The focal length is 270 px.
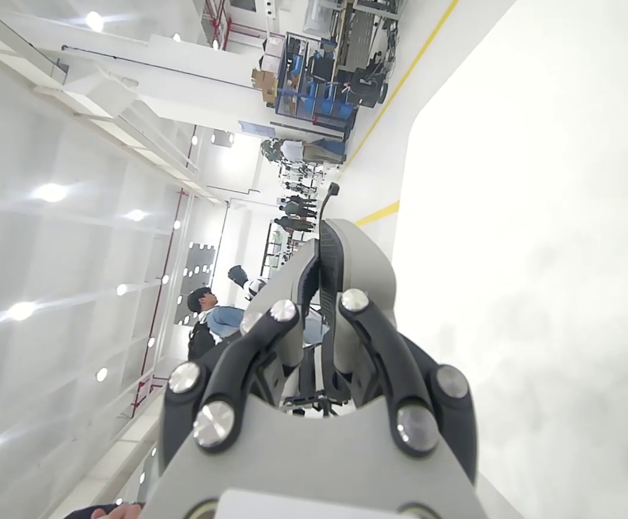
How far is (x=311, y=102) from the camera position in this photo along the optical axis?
194.64 inches

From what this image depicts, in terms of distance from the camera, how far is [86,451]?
5.916 meters

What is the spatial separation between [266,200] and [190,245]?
2.516 meters

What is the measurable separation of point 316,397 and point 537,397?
201mm

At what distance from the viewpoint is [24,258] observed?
429.4 centimetres

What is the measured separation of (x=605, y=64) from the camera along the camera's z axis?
0.714 feet

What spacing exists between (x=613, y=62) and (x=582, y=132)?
0.059m

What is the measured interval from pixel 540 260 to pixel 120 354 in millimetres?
7979

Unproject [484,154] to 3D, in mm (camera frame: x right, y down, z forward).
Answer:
(241, -149, 358)

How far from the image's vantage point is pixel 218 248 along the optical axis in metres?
7.719

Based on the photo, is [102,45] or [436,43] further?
[102,45]

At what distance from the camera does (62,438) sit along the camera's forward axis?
5.437 m

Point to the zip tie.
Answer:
[331,194]

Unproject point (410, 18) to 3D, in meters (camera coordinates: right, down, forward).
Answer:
(1.098, -2.738, 2.763)

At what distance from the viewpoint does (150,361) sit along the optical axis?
721.3 centimetres

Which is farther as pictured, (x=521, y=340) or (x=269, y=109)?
(x=269, y=109)

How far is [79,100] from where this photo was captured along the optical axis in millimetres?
4430

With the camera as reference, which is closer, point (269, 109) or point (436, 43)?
point (436, 43)
